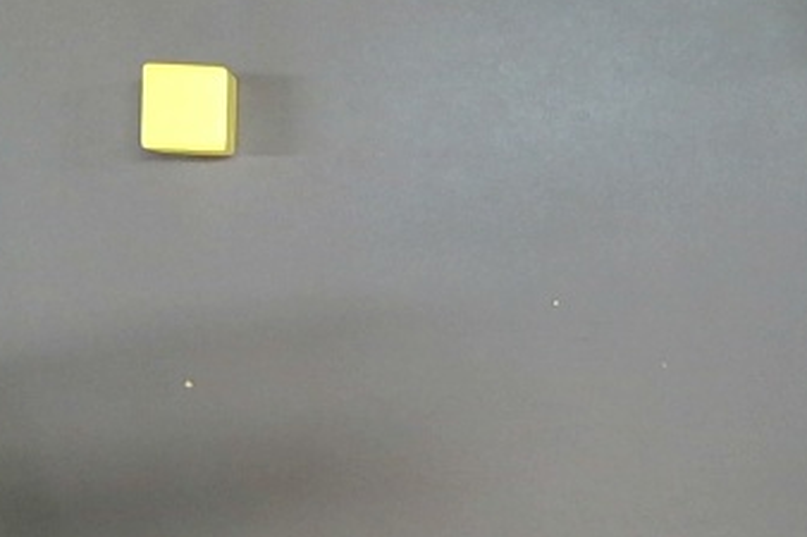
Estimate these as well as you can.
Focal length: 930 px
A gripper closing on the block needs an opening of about 5.7 cm.
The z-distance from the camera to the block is 54.1 cm.
